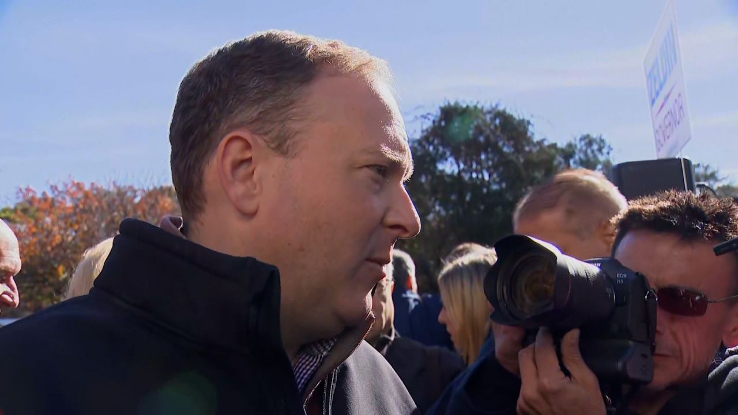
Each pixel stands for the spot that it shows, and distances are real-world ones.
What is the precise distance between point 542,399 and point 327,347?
2.39 feet

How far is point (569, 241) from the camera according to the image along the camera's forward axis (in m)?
3.00

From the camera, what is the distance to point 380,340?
4.15 meters

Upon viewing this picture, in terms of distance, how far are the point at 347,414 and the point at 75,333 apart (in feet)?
2.35

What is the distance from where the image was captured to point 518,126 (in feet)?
62.5

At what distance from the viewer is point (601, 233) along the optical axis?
3.01 metres

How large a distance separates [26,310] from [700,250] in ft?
40.5

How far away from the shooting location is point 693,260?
2.19 metres

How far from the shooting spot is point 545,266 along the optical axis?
2.04 metres

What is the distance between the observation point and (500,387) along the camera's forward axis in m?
2.42

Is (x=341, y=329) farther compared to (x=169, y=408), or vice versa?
(x=341, y=329)

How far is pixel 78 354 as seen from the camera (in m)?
1.32

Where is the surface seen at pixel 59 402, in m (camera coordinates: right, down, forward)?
(-0.52, 0.33, 1.24)

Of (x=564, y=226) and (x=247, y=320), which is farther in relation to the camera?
(x=564, y=226)

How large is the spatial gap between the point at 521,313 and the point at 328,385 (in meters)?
0.59

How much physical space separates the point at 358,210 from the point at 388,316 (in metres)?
2.68

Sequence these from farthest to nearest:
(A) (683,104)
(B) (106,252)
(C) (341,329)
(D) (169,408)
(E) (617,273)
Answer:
(A) (683,104), (B) (106,252), (E) (617,273), (C) (341,329), (D) (169,408)

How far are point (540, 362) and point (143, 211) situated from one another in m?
15.1

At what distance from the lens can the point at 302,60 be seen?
1661 mm

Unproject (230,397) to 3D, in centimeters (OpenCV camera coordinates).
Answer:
(-26, 36, 139)

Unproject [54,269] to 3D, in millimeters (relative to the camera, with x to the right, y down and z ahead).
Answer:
(-5953, 1173, 13891)

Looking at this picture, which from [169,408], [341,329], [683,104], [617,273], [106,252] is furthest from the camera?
[683,104]
